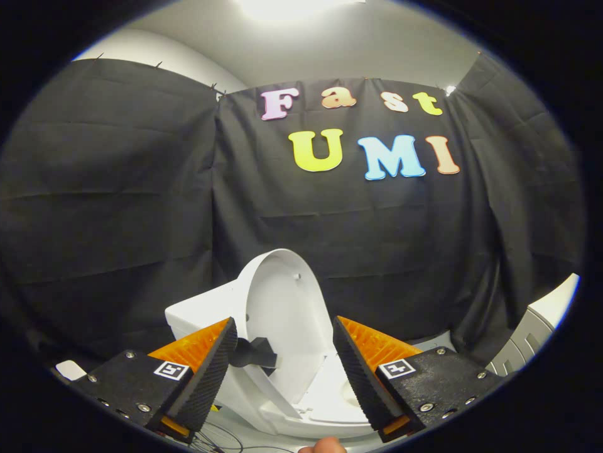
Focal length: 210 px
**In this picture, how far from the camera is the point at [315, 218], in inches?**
44.6

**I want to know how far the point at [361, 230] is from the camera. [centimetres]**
108.0

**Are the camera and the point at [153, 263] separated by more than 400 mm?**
Yes.

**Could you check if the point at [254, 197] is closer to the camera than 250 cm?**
Yes.

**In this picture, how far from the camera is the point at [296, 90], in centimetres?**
129.1

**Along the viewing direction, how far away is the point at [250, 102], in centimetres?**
131.1

